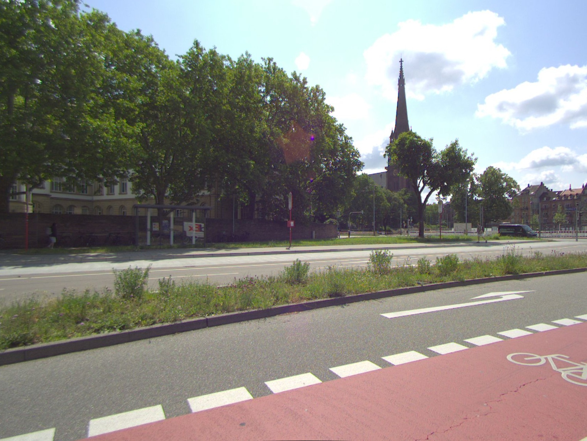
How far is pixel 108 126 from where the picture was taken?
20.8m

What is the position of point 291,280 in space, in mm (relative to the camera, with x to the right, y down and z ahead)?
(-46, 1273, 7923)

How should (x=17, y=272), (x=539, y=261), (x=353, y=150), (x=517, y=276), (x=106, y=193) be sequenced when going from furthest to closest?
1. (x=106, y=193)
2. (x=353, y=150)
3. (x=17, y=272)
4. (x=539, y=261)
5. (x=517, y=276)

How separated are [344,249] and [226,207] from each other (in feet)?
118

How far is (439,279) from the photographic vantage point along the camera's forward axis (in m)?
8.46

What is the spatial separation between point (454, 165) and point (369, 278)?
32.3 meters

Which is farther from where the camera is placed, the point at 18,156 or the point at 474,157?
the point at 474,157

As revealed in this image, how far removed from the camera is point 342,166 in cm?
5136

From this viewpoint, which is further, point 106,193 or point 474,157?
point 106,193

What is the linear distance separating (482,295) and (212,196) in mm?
48773

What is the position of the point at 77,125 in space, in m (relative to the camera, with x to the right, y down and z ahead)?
(-12.25, -5.19, 21.22)

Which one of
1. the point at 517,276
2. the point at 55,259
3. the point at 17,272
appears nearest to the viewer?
the point at 517,276

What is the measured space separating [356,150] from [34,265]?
40.6 meters

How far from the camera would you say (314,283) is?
24.4 feet

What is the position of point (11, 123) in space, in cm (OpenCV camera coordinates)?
(-1661, -551, 2221)

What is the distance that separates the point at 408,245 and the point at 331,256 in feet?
33.2

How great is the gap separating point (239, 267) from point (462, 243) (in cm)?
2230

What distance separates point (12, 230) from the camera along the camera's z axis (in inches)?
931

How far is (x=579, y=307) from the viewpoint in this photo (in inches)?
249

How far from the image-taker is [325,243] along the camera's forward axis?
2565 cm

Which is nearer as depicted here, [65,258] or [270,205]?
[65,258]

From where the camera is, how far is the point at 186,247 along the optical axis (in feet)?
70.3

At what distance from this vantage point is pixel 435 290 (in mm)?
7735
